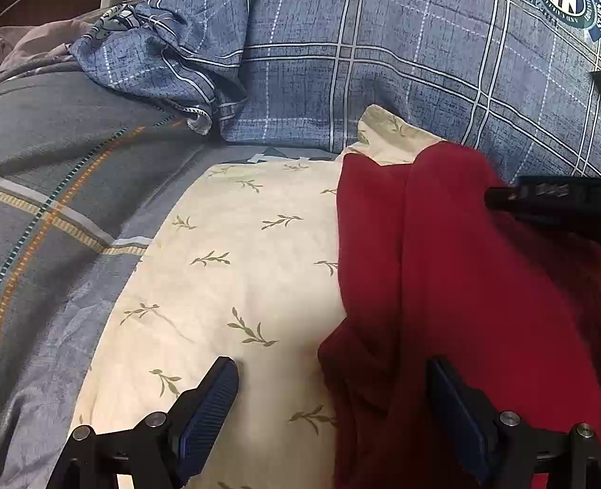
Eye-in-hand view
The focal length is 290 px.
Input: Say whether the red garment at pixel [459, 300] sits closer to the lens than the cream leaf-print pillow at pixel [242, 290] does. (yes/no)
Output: Yes
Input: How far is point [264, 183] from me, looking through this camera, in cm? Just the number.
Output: 22.1
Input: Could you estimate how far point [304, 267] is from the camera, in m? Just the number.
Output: 0.158
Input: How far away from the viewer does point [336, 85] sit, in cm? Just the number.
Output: 26.8
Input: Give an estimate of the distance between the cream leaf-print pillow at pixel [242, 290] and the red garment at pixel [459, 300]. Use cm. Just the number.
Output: 10.5
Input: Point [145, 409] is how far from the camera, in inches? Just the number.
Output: 3.9
